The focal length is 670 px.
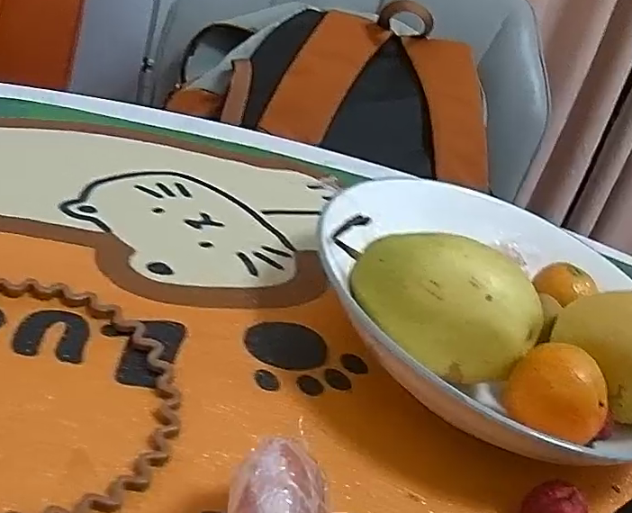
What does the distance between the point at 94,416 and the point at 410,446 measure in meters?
0.121

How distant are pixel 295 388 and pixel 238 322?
4.3 cm

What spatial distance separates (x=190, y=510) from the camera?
0.650 ft

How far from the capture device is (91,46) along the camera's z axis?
0.990 m

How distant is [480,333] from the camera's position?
246mm

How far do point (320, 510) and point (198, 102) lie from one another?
61.0 centimetres

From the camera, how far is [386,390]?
0.277 meters

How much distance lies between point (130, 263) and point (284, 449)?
163 millimetres

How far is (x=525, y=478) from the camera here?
0.255m

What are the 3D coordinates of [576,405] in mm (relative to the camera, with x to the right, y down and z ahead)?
(97, 52, 230)

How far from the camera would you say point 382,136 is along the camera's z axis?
0.696 meters

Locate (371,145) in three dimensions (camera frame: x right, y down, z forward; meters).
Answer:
(0.057, -0.116, 0.689)

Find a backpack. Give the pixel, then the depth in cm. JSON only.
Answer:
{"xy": [340, 77], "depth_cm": 71.1}

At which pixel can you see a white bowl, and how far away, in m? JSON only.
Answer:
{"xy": [376, 320], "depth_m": 0.261}

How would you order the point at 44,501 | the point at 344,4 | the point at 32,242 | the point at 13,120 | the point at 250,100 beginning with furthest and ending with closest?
the point at 344,4 > the point at 250,100 > the point at 13,120 > the point at 32,242 > the point at 44,501

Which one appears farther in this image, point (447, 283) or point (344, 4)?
point (344, 4)

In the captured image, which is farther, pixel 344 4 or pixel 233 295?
pixel 344 4

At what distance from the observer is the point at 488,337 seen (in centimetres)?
24.7

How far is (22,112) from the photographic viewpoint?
413 mm
